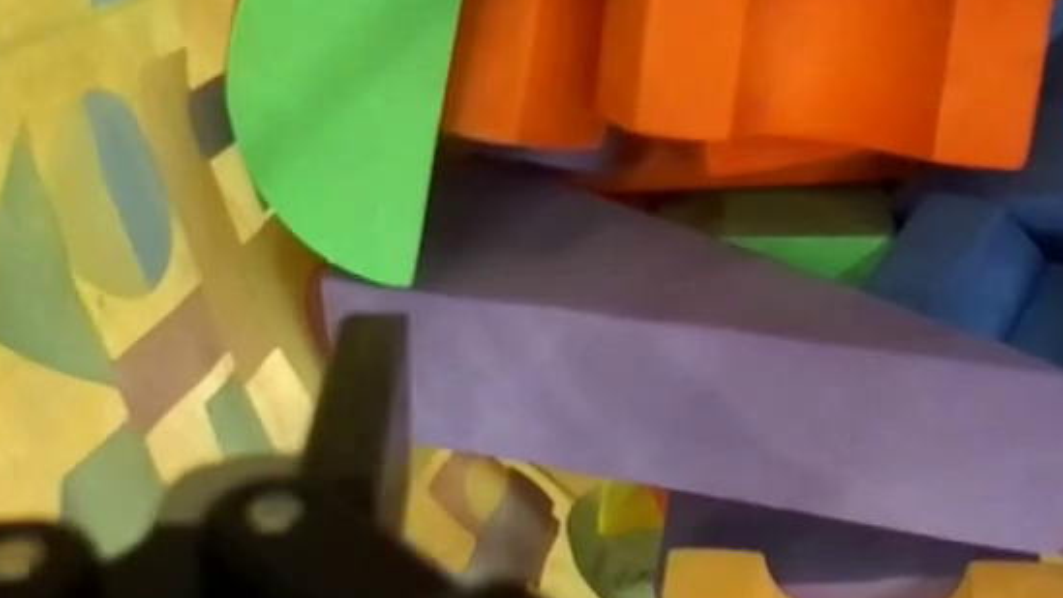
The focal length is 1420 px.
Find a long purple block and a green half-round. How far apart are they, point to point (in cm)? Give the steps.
Long purple block: at (736, 418), depth ≈ 27.1 cm
Green half-round: at (359, 70), depth ≈ 26.0 cm
Difference in the image plane ≈ 9.6 cm
Depth difference = 27.1 − 26.0 = 1.1 cm
Distance = √(difference in the image plane² + depth difference²) = √(9.6² + 1.1²) = 9.7 cm
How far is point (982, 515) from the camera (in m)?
0.26
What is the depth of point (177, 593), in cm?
11.1
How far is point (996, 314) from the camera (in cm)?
28.1
